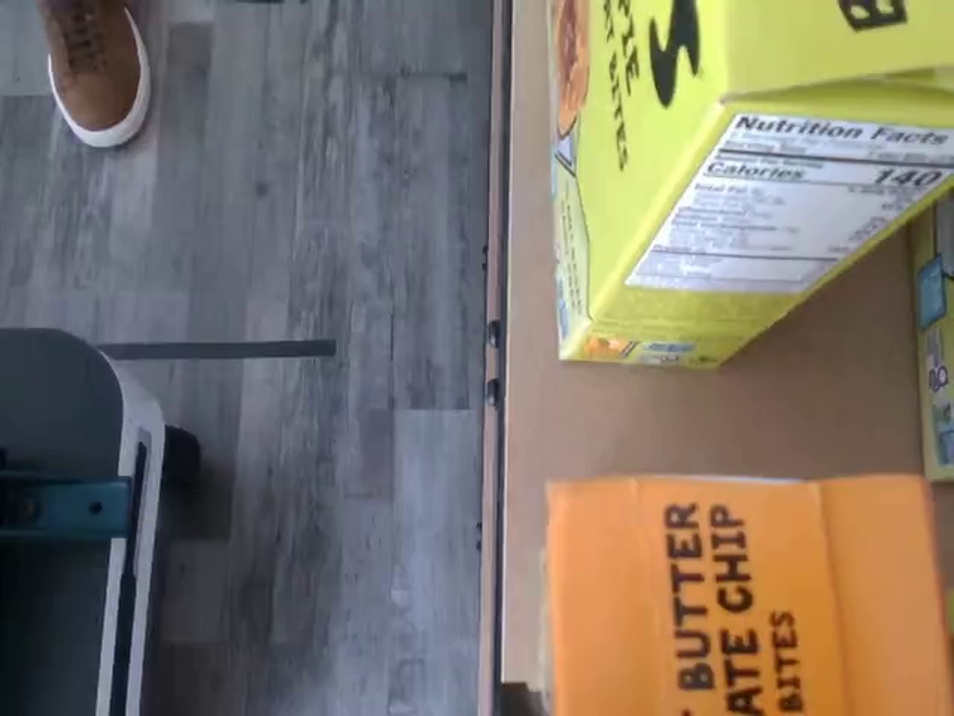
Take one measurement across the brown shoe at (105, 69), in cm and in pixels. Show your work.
Physical size ≈ 11.0 cm
Endpoints: (50, 77), (147, 64)
Size in the image = √((147 - 50)² + (77 - 64)²) = 98 px
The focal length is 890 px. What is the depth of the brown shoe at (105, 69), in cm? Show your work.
Distance = focal length · physical size / size in the image = 890 · 11.0 / 98 = 99.9 cm
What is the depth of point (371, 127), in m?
1.092
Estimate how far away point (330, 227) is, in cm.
105.8
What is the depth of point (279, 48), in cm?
111.9
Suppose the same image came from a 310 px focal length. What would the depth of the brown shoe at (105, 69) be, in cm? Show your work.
Distance = focal length · physical size / size in the image = 310 · 11.0 / 98 = 34.8 cm
